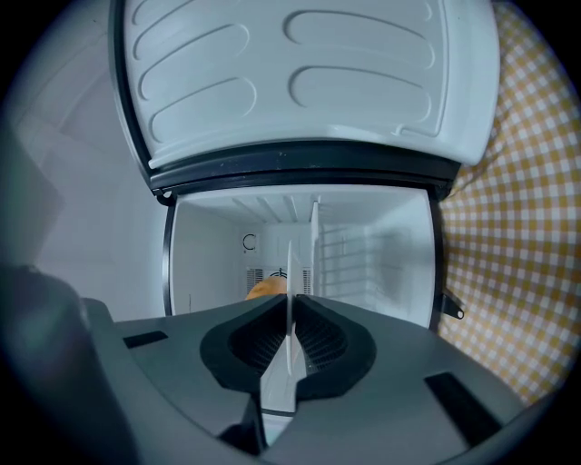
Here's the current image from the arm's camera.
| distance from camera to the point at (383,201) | 0.199m |
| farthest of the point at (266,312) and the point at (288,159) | the point at (288,159) |
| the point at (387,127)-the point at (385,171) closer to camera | the point at (387,127) |
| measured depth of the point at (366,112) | 0.095m |
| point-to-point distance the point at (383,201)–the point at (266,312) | 0.229m |
